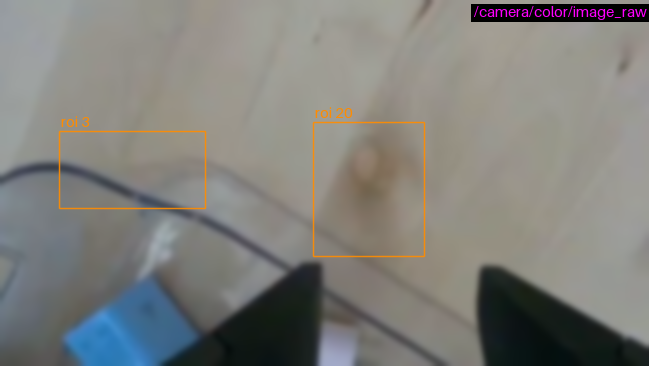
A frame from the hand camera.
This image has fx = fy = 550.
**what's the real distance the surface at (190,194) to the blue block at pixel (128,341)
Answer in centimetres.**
7.1 cm

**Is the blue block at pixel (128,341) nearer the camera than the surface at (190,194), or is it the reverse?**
The blue block at pixel (128,341)

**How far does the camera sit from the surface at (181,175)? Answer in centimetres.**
26.2 cm

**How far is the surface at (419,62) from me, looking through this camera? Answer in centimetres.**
24.3 cm

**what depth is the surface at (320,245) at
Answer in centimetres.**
25.9 cm

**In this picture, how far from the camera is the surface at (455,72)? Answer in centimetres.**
24.2 cm

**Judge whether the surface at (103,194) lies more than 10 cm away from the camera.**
Yes

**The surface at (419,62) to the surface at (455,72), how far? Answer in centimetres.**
1.6 cm

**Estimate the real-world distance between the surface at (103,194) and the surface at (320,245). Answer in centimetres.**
10.7 cm

